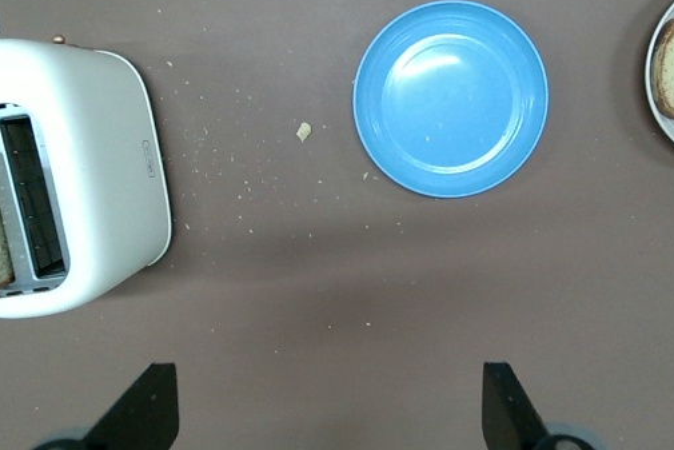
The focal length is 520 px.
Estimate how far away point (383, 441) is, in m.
0.601
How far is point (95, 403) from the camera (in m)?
0.595
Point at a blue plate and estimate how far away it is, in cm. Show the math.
Position in the image: (450, 84)
Opposite edges: (451, 0), (451, 196)
Size in the image = 196 − 0 = 196 px
True size ≈ 20.0 cm
Depth = focal length × true size ÷ size in the image = 520 × 20.0 ÷ 196 = 53.1 cm
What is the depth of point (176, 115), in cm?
55.1
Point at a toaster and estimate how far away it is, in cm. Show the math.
Position in the image: (59, 115)
Opposite edges: (24, 40), (77, 305)
Size in the image = √((77 − 24)² + (305 − 40)²) = 270 px
True size ≈ 21.1 cm
Depth = focal length × true size ÷ size in the image = 520 × 21.1 ÷ 270 = 40.6 cm
